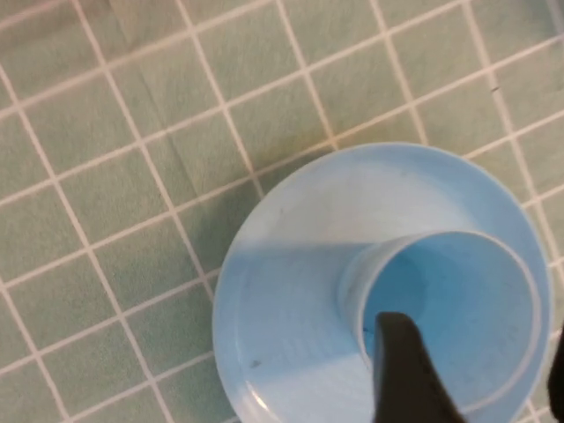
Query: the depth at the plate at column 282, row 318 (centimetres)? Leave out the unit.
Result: 29.0
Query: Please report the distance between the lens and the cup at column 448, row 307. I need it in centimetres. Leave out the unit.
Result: 27.7
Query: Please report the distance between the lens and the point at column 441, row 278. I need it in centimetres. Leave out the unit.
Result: 28.0
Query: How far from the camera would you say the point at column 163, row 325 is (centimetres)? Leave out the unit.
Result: 28.9
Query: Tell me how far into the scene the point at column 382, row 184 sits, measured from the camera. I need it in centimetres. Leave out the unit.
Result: 29.0
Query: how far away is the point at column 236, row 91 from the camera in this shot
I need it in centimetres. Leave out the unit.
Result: 28.6
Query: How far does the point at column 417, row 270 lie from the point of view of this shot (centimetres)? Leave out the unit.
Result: 29.1
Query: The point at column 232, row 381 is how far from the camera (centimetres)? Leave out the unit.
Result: 27.9
